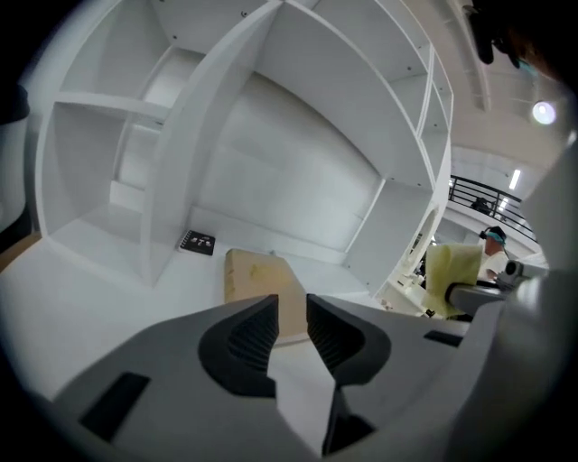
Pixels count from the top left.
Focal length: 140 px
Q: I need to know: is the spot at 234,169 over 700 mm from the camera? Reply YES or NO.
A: NO
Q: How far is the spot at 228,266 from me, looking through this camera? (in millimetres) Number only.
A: 271
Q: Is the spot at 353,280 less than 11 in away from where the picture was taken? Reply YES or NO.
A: NO
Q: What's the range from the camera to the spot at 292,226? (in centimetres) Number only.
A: 51.9
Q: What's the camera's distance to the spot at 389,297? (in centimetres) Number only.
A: 80.6
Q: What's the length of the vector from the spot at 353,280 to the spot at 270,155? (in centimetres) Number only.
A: 59.7
